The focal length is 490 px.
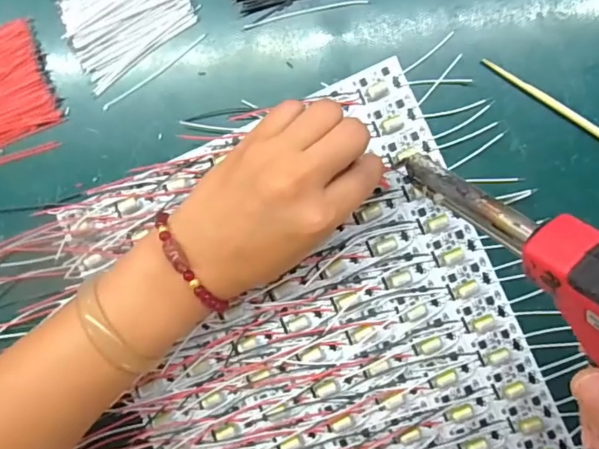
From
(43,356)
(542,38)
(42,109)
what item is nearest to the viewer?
(43,356)

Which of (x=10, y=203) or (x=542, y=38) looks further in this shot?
(x=10, y=203)

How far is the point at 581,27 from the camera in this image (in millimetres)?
293

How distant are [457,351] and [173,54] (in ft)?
0.863

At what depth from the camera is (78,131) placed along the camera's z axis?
329 millimetres

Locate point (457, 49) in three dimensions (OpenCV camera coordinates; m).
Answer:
(0.099, -0.110, 0.301)

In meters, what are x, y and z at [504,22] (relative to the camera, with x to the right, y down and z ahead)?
(0.128, -0.127, 0.298)

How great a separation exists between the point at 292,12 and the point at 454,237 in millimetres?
177

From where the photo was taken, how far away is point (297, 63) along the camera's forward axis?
1.024 ft

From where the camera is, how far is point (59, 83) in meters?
0.328

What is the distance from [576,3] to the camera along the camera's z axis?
11.56 inches

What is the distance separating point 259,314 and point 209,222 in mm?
88

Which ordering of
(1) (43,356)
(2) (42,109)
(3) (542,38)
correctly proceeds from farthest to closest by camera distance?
(2) (42,109) → (3) (542,38) → (1) (43,356)

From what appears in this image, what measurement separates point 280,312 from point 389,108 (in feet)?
0.482

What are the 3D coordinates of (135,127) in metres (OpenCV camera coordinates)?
(-0.108, -0.065, 0.326)

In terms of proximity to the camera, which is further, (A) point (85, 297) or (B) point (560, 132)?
(B) point (560, 132)

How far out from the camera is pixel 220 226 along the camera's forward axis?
0.826 ft

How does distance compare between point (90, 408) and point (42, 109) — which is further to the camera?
point (42, 109)

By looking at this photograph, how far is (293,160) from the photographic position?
24.1 centimetres

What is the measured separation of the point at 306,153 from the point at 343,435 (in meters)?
0.186

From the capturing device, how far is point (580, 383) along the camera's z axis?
214 mm

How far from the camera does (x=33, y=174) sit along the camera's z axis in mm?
333

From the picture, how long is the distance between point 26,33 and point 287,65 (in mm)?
175
